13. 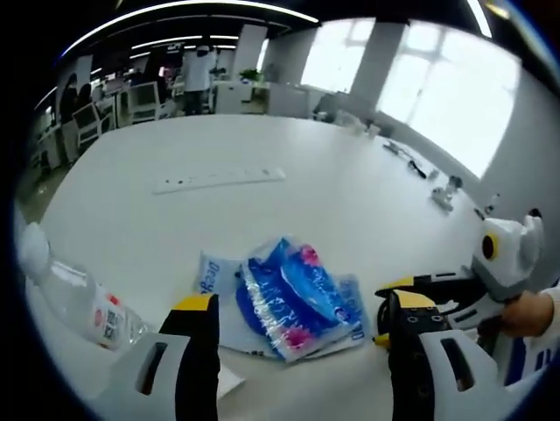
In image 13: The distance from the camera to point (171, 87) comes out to 1820 mm.
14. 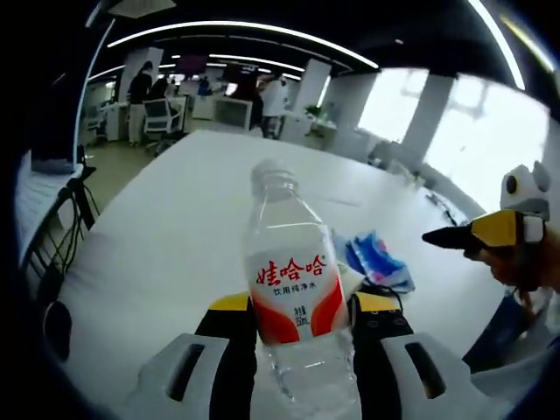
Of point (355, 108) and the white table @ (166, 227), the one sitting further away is point (355, 108).
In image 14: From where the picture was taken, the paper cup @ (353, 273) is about 258 mm away.
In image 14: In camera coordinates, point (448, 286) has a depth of 388 mm.
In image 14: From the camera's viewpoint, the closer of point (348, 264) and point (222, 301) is point (222, 301).
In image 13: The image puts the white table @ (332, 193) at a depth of 433 mm.
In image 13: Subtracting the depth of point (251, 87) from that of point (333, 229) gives -2038 mm.
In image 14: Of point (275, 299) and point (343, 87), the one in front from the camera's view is point (275, 299).
